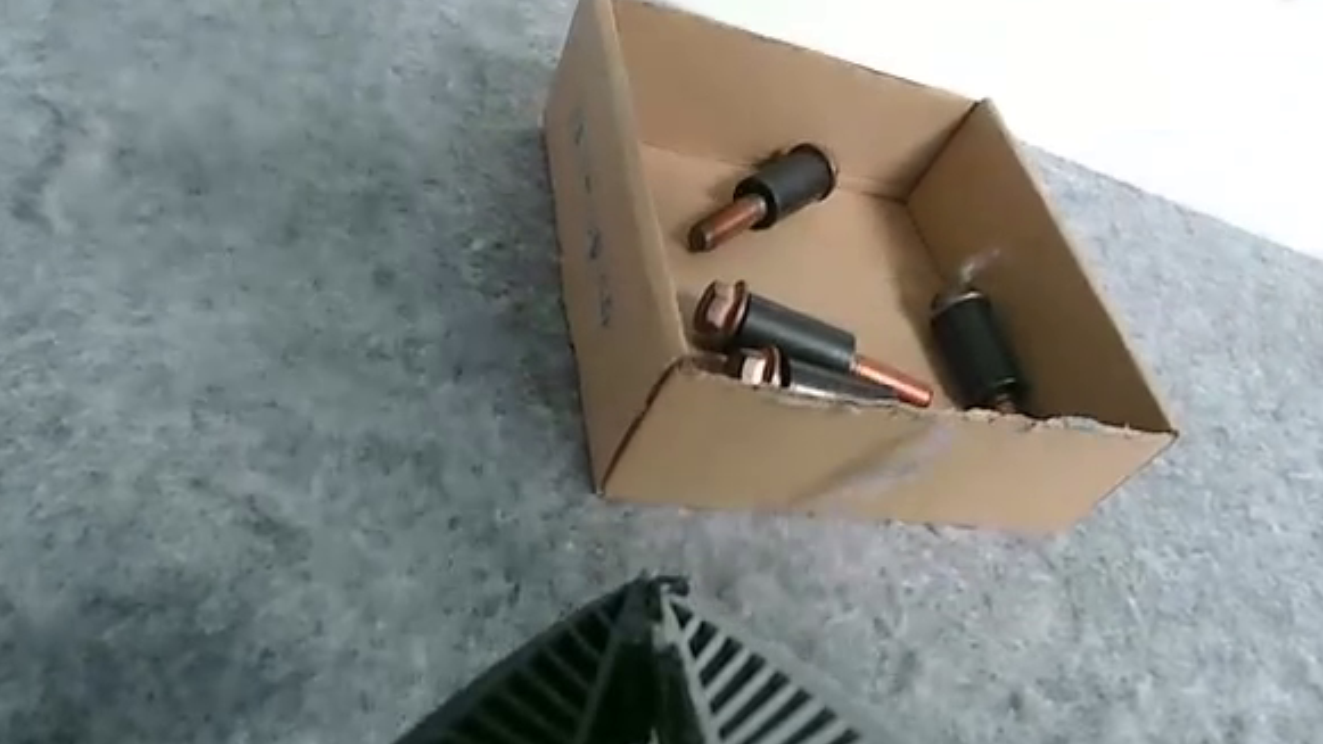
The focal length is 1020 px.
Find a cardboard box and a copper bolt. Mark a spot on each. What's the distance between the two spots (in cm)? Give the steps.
Cardboard box: pixel (666, 103), depth ~ 33.0 cm
Copper bolt: pixel (743, 212), depth ~ 31.8 cm
Difference in the image plane ~ 4.5 cm
Depth difference = 33.0 - 31.8 = 1.2 cm
Straight-line distance = sqrt(difference in the image plane**2 + depth difference**2) = sqrt(4.5**2 + 1.2**2) = 4.7 cm
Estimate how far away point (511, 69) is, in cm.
34.2
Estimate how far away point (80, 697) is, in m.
0.176
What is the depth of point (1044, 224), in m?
0.316
